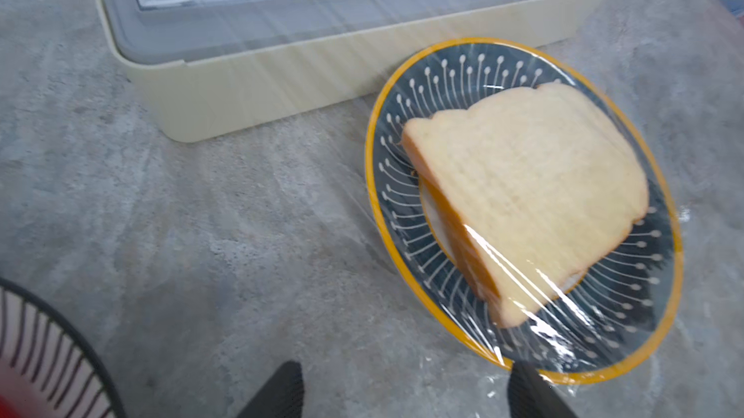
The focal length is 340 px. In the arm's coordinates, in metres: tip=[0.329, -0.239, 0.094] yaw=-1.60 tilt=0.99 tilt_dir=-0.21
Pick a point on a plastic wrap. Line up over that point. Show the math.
Plastic wrap: at (553, 324)
Where the gripper would land: (363, 374)
Error right in the image ≈ 0.088 m
Error up in the image ≈ 0.021 m
Image right, in the arm's axes = (cos(yaw), sin(yaw)) = (cos(-1.60), sin(-1.60)) = (-0.029, -1.000)
Image up, in the arm's axes = (-sin(yaw), cos(yaw)) = (1.000, -0.029)
Move = error right · image right + error up · image up = 0.088 · (-0.029, -1.000) + 0.021 · (1.000, -0.029) = (0.018, -0.089) m
Goal = tip + move = (0.329, -0.239) + (0.018, -0.089) = (0.347, -0.328) m
Distance to move = √(0.018² + (-0.089)²) = 0.091 m
Lined up before moving (within 0.02 m)? 0.091 ≥ 0.02, so no
